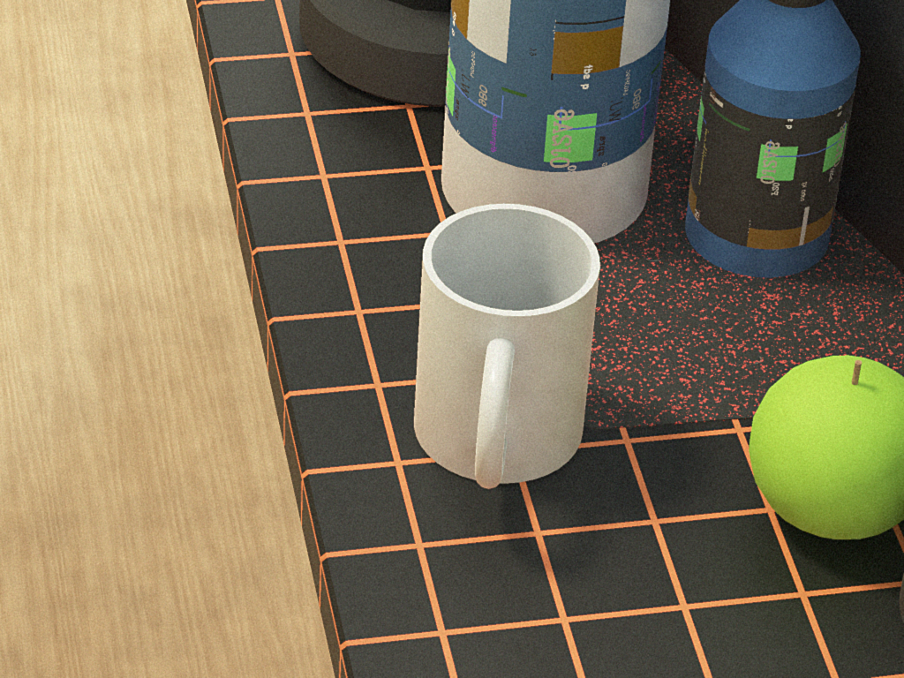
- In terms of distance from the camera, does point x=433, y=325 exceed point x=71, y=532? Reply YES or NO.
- NO.
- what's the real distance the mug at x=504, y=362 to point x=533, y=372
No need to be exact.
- 3 centimetres.
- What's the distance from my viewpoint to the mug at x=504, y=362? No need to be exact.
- 108 centimetres.
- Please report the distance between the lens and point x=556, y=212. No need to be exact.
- 123 centimetres.
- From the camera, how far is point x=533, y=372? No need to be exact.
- 110 centimetres.
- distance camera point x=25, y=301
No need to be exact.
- 254 centimetres.
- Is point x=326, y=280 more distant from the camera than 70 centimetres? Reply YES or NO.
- YES.
